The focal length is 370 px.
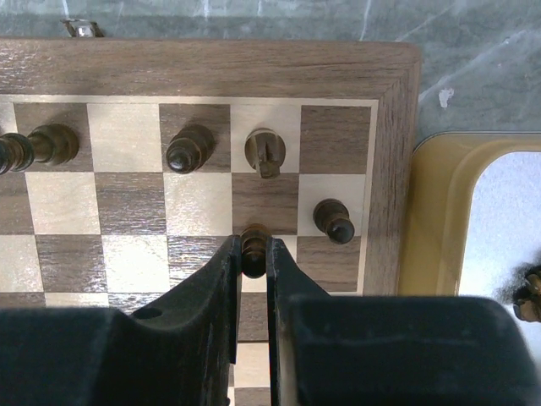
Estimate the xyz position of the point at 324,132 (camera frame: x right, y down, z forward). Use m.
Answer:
(0.024, -0.031, 0.162)

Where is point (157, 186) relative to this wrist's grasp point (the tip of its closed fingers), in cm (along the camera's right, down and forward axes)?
(-4.6, -2.5, 1.7)

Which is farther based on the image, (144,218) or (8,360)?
(144,218)

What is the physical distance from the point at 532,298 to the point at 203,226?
18.9 centimetres

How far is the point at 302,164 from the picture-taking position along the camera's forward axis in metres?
0.166

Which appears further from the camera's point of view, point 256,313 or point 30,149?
point 256,313

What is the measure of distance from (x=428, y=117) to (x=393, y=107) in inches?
1.52

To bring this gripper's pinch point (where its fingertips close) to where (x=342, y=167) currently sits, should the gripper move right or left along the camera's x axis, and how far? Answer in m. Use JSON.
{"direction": "right", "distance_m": 0.038}

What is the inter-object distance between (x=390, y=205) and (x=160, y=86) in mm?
116

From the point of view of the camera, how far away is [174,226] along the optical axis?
17.1 centimetres

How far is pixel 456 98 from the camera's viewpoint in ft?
0.609

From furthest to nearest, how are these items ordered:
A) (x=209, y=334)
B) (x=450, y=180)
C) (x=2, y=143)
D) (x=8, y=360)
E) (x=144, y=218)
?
(x=144, y=218) > (x=450, y=180) > (x=2, y=143) > (x=209, y=334) > (x=8, y=360)

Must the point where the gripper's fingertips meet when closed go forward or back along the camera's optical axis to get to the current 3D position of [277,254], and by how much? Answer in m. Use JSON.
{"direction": "back", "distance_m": 0.028}

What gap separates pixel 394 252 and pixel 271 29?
122 mm

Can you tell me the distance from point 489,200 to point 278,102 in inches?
5.10

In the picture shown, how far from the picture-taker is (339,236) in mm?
147

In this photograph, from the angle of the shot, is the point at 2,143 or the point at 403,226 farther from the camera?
the point at 403,226

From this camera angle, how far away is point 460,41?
0.178m

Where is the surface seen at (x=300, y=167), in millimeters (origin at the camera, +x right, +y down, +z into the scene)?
(14, -16, 166)

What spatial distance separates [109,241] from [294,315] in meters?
0.153

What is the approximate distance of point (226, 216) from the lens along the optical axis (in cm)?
17.1

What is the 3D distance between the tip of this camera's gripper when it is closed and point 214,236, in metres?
0.032

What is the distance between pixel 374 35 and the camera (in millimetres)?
176

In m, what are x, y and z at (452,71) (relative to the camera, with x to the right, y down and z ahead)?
(0.091, -0.066, 0.182)

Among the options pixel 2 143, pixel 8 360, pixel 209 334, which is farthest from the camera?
pixel 2 143

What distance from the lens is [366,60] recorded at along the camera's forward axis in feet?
0.509

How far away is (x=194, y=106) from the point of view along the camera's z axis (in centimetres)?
15.8
